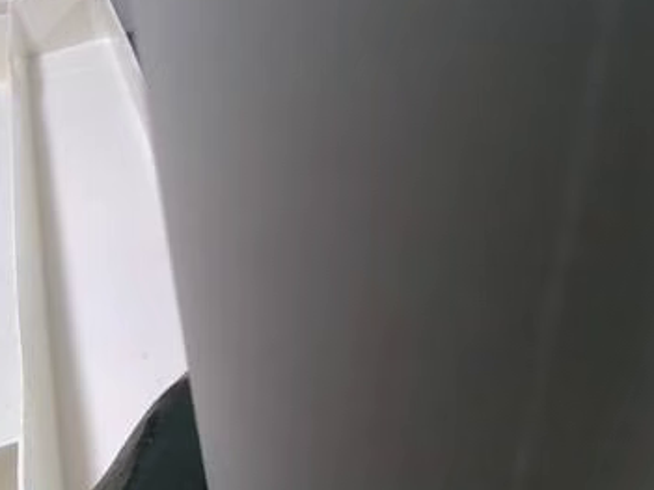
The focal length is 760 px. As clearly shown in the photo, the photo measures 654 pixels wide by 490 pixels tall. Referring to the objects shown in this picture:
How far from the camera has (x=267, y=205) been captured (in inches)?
2.00

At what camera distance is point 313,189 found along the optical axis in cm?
4.9

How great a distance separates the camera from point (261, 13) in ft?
0.149

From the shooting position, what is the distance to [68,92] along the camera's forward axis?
31.5 cm

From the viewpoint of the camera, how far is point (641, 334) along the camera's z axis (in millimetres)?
49

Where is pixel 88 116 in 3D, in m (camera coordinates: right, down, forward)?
(-0.090, -0.049, 0.293)

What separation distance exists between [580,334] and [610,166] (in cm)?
1.2

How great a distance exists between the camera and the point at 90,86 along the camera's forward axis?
316mm

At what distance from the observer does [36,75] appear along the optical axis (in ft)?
1.085

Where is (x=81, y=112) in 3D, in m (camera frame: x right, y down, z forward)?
(-0.094, -0.051, 0.297)

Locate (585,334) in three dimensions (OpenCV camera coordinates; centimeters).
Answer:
(1.7, 0.6, 5.0)

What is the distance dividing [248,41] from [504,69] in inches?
0.60

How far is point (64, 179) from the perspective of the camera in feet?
0.839

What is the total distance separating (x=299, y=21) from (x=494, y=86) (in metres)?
0.012

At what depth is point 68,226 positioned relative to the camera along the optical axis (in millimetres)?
232
